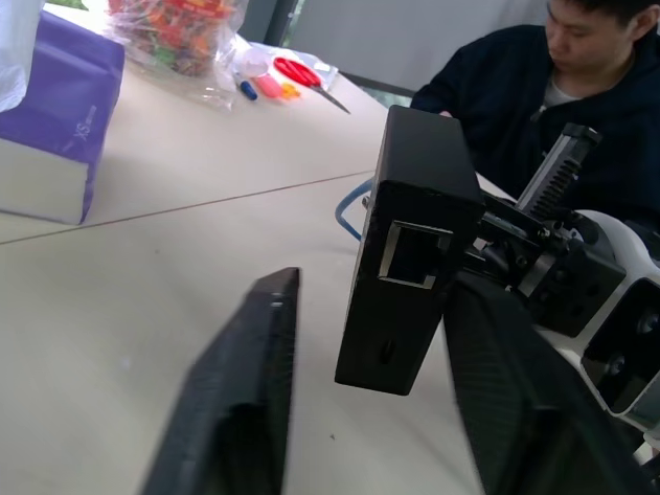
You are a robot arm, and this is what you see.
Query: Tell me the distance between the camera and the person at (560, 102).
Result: It's roughly 33.9 inches from the lens.
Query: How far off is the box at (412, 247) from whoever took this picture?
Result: It's about 3.4 inches away.
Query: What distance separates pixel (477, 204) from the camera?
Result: That's 3.3 inches.
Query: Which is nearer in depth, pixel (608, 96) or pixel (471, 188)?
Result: Pixel (471, 188) is closer to the camera.
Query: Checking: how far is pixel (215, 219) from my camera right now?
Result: Approximately 10.9 inches.
